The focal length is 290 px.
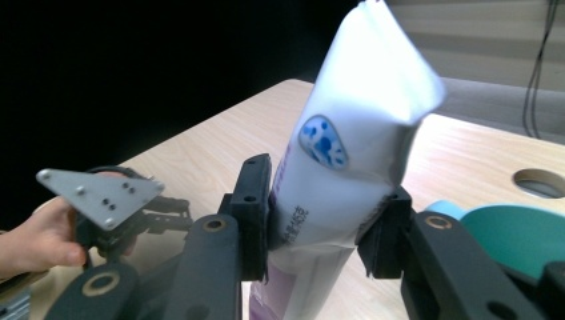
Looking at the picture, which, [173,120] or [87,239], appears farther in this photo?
[173,120]

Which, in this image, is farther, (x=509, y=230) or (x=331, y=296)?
(x=331, y=296)

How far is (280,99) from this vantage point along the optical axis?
66.3 cm

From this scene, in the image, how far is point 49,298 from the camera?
0.348 meters

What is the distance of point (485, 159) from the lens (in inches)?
14.68

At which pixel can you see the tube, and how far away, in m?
[347,180], 0.068 m

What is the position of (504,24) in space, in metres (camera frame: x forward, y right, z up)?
(1.172, 0.906, 0.550)

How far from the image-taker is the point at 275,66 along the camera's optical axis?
134.3cm

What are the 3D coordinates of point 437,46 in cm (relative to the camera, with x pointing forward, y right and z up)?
(140.8, 76.2, 55.6)

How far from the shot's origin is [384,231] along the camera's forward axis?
0.080m

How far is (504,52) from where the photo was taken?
122.2cm

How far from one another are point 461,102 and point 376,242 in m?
1.712

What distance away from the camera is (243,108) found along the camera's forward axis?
2.199ft

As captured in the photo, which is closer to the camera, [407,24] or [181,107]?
[181,107]

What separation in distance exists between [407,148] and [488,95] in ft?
5.482

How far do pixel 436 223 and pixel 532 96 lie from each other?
1.609 metres

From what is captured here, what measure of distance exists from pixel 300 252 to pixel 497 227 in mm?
187

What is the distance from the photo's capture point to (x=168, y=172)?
0.520 m
